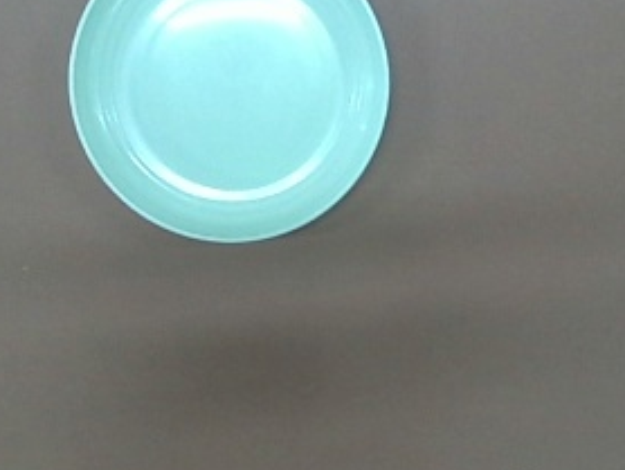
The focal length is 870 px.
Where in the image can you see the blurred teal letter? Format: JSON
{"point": null}
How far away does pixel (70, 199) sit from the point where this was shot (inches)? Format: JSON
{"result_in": 22.4}
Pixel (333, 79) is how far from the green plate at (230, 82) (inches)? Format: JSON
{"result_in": 2.6}
